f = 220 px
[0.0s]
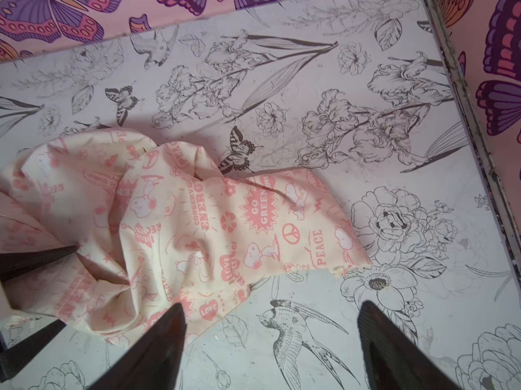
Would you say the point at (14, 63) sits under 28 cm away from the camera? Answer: no
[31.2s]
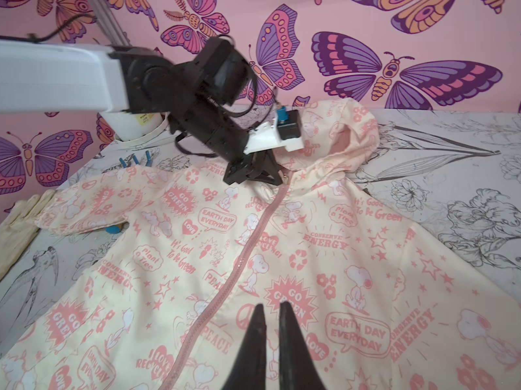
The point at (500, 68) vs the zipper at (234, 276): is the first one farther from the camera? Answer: yes
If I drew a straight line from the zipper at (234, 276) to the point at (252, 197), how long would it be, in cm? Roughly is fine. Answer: 14
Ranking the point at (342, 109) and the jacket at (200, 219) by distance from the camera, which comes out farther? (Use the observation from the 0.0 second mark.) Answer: point at (342, 109)
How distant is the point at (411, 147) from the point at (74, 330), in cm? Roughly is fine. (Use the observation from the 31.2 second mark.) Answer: 64
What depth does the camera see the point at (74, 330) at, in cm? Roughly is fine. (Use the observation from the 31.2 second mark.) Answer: 35
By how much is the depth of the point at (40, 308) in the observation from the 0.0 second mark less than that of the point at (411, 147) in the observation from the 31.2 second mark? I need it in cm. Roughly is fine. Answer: 18
